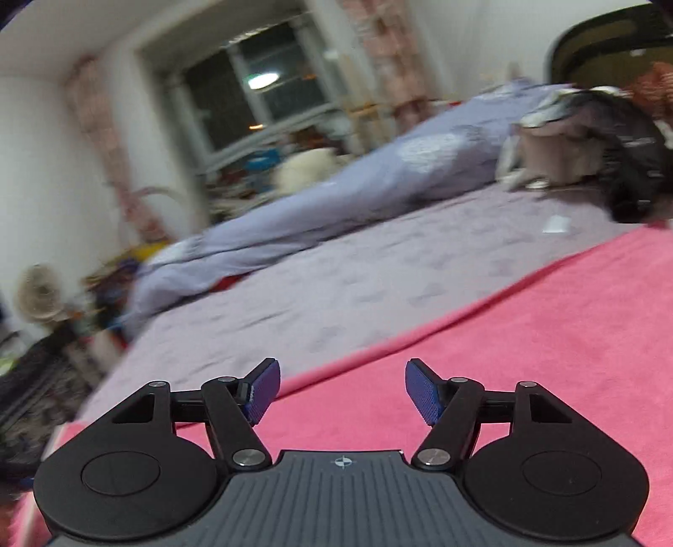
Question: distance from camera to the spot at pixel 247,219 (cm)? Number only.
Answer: 89.9

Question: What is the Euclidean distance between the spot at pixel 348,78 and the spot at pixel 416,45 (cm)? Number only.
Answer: 57.0

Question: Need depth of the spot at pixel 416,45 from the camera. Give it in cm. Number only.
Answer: 167.4

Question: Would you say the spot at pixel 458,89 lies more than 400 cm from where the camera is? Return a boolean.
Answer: False

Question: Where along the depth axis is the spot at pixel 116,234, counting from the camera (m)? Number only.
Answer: 2.097

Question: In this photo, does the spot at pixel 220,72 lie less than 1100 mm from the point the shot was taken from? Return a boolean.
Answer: False

